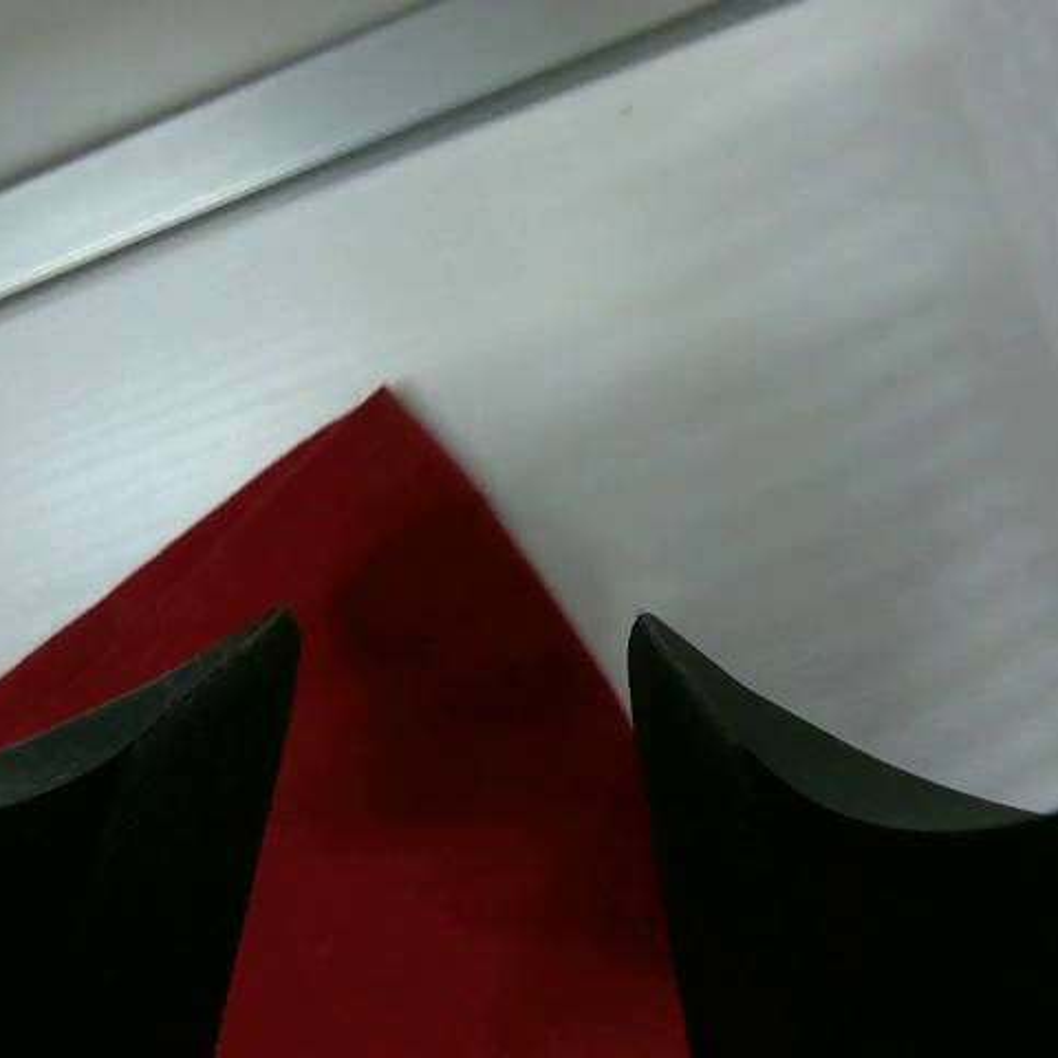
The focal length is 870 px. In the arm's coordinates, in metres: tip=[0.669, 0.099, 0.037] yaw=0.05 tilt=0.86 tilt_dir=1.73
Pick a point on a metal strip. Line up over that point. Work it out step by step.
Metal strip: at (452, 54)
Spot straight below the gripper: (472, 623)
Gap right in the image ≈ -0.005 m
Gap up in the image ≈ 0.108 m
Image right, in the arm's axes = (cos(yaw), sin(yaw)) = (cos(0.05), sin(0.05)) = (0.999, 0.050)
Image up, in the arm's axes = (-sin(yaw), cos(yaw)) = (-0.050, 0.999)
Move = gap right × image right + gap up × image up = -0.005 × (0.999, 0.050) + 0.108 × (-0.050, 0.999) = (-0.010, 0.108) m
Goal = tip + move = (0.669, 0.099) + (-0.010, 0.108) = (0.659, 0.207) m
Length of the move = √((-0.010)² + 0.108²) = 0.108 m
Lined up before the move (within 0.02 m)? 0.108 ≥ 0.02, so no
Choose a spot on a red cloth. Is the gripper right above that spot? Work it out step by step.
Red cloth: at (457, 902)
Spot straight below the gripper: (472, 623)
Gap right in the image ≈ -0.002 m
Gap up in the image ≈ -0.053 m
Image right, in the arm's axes = (cos(yaw), sin(yaw)) = (cos(0.05), sin(0.05)) = (0.999, 0.050)
Image up, in the arm's axes = (-sin(yaw), cos(yaw)) = (-0.050, 0.999)
Move = gap right × image right + gap up × image up = -0.002 × (0.999, 0.050) + (-0.053) × (-0.050, 0.999) = (0.001, -0.053) m
Goal = tip + move = (0.669, 0.099) + (0.001, -0.053) = (0.670, 0.046) m
Length of the move = √(0.001² + (-0.053)²) = 0.053 m
Lined up (within 0.02 m)? 0.053 ≥ 0.02, so no
